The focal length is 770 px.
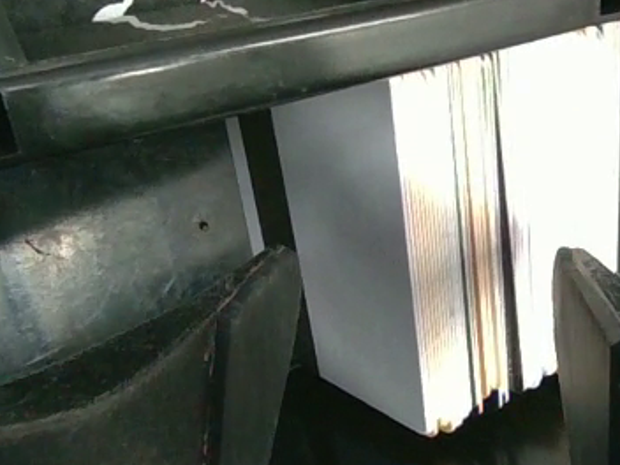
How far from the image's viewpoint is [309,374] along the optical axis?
8.30 inches

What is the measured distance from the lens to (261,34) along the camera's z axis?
0.306 ft

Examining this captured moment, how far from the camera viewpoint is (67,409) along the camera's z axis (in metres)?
0.077

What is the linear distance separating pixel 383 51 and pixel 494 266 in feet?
0.226

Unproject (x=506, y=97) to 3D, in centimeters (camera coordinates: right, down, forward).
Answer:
(3.7, -2.5, 13.8)

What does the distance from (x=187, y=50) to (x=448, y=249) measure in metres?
0.074

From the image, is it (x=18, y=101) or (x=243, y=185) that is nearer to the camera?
(x=18, y=101)

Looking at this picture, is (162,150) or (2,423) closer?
(2,423)

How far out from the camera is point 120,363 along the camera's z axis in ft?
0.309

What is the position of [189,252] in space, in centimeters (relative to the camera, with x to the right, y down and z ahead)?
(-2.7, 0.4, 18.9)

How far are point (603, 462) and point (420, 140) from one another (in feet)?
0.209

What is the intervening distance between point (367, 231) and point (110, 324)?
71 mm

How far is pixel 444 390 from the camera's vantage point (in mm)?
163

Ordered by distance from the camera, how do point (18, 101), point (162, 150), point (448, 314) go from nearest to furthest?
point (18, 101), point (448, 314), point (162, 150)

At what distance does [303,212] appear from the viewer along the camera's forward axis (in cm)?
16.9

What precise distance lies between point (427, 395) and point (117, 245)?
0.076 meters

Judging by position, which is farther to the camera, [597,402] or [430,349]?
[430,349]

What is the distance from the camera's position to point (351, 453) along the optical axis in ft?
0.605

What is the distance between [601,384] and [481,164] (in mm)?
59

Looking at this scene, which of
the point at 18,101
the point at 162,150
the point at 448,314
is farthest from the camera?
the point at 162,150

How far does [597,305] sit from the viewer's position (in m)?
0.103

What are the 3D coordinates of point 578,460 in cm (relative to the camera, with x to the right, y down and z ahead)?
(4.1, 3.5, 11.3)

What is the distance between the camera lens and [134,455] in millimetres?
78
